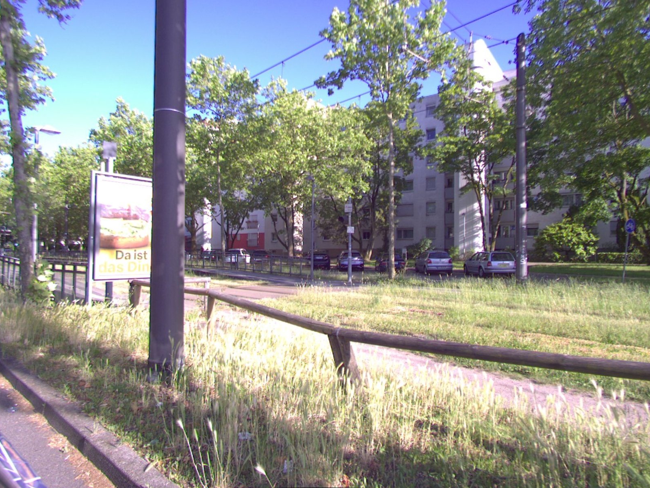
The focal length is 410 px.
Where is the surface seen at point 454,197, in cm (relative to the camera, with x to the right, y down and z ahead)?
(1307, -453, 4097)

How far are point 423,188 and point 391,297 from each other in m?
37.2

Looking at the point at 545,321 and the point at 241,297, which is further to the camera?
the point at 241,297

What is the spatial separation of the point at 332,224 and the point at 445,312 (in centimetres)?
3839

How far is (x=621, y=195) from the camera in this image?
28421mm

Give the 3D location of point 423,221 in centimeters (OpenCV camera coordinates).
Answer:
(1133, -254, 4692)

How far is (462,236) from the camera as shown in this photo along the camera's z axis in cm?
4016

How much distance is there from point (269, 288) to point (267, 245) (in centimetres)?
4620

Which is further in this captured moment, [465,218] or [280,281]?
[465,218]

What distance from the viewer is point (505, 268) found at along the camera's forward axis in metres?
21.1

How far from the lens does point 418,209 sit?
47.2 meters

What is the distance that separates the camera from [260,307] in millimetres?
9601

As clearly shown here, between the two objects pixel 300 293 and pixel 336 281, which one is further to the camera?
pixel 336 281

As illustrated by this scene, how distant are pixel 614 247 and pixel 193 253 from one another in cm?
3576

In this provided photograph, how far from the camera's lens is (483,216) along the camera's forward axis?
111ft

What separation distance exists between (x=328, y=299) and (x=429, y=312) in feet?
8.88

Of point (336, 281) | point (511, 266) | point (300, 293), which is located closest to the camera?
point (300, 293)

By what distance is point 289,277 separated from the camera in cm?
1953

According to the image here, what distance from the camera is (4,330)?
584 cm

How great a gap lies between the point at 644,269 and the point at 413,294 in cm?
2125

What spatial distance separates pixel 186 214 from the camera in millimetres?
4178

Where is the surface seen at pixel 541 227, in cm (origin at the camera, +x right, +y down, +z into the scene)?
(2113, -160, 3985)

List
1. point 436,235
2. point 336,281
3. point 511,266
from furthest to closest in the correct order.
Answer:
point 436,235
point 511,266
point 336,281
